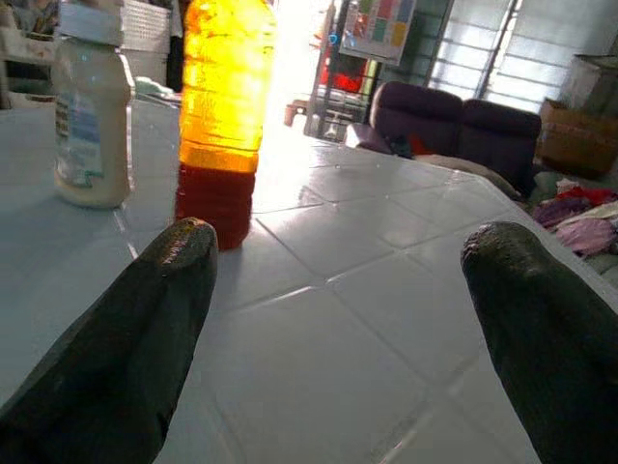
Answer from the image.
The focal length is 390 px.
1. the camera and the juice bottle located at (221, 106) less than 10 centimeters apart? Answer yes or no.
no
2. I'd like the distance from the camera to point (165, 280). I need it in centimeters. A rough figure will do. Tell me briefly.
The range from the camera to point (165, 280) is 7 centimeters.
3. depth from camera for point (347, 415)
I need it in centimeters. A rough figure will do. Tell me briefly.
Seen from the camera, point (347, 415) lies at a depth of 17 centimeters.
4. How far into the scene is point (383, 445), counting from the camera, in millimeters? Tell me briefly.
The distance between the lens and point (383, 445) is 157 millimeters.
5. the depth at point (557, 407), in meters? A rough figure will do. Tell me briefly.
Measured from the camera, point (557, 407) is 0.07 meters away.
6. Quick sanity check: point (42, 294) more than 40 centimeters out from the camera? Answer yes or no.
no
